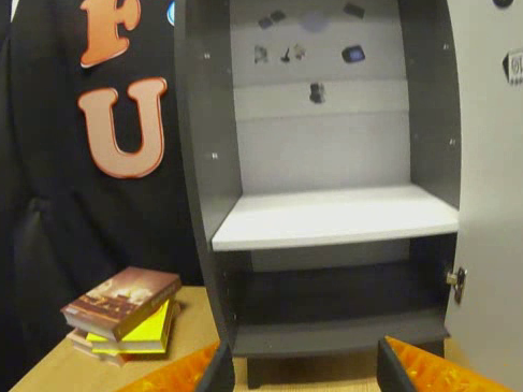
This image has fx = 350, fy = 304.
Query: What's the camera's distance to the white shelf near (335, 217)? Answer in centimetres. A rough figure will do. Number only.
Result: 50
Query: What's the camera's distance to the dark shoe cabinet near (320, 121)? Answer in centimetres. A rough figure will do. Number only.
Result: 67
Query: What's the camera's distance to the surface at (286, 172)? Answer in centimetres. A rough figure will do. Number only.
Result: 70
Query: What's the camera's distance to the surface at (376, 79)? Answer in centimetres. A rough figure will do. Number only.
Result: 64
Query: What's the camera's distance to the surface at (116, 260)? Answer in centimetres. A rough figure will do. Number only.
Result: 106
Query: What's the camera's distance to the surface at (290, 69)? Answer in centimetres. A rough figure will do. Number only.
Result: 65
